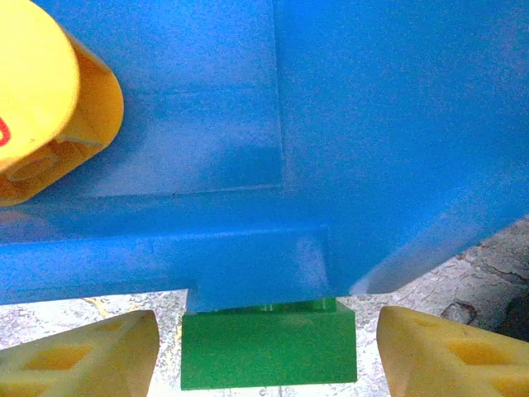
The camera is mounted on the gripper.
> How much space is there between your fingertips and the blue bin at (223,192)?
4.5 centimetres
